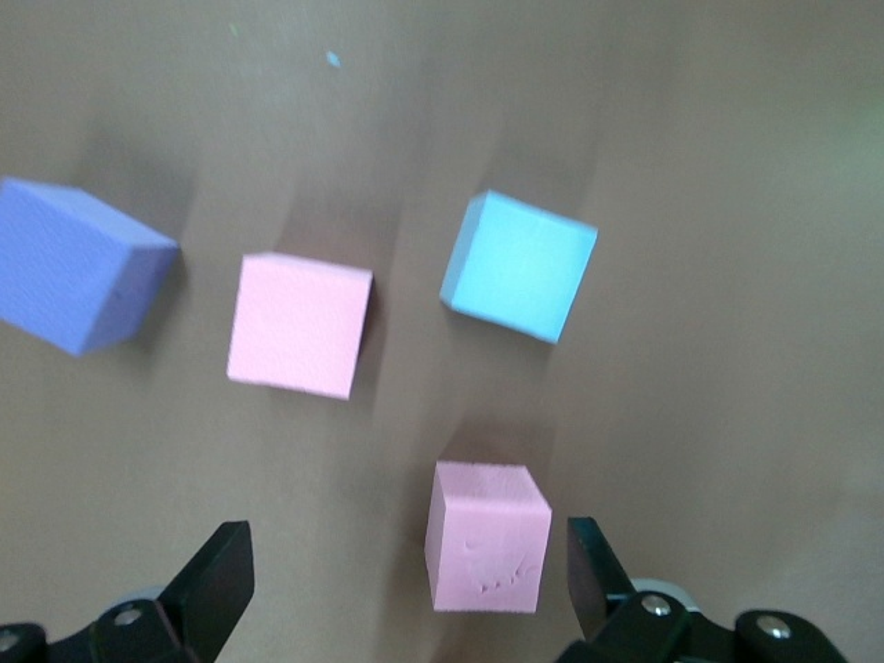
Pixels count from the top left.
Along the approach vector, what's the offset from the TCP to the pink matte foam cube at pixel x=489, y=511, in millimetres? Roughly is fine.
=> 114 millimeters
Along the approach vector, what's the offset from the TCP to the pink block at pixel x=299, y=318, in millimetres? Roughly is fine.
=> 98 millimeters
Along the approach vector, what's the offset from the TCP to the light blue block at pixel x=520, y=256, in millimetres? Roughly is fine.
=> 110 millimeters
Is my end effector aligned on the light blue block at pixel x=520, y=256 inside 40 millimeters? Return a boolean.
=> False
Looking down from my wrist, is the pink matte foam cube at pixel x=489, y=511 off to my left? Return a boolean.
=> False
How far across, left or right, is the pink block at pixel x=299, y=318 from the jaws, in millimetres? Roughly is fine.
=> Left by 58 millimeters
